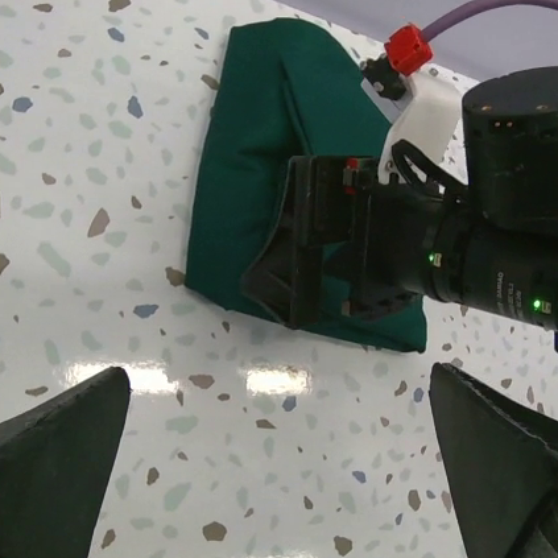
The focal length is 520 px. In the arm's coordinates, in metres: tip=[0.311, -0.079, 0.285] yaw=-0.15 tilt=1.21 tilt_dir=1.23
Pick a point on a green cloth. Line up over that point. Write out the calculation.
Green cloth: pixel (292, 98)
Where the gripper would land: (120, 424)
Error right in the image ~ 0.100 m
Error up in the image ~ 0.275 m
Image right, in the arm's axes = (cos(yaw), sin(yaw)) = (cos(-0.15), sin(-0.15)) = (0.989, -0.149)
Image up, in the arm's axes = (-sin(yaw), cos(yaw)) = (0.149, 0.989)
Move = error right * image right + error up * image up = 0.100 * (0.989, -0.149) + 0.275 * (0.149, 0.989) = (0.140, 0.257) m
Target = tip + move = (0.311, -0.079) + (0.140, 0.257) = (0.451, 0.178) m
Length of the move = sqrt(0.140**2 + 0.257**2) = 0.293 m
Lined up before moving (within 0.02 m)? 0.293 >= 0.02, so no
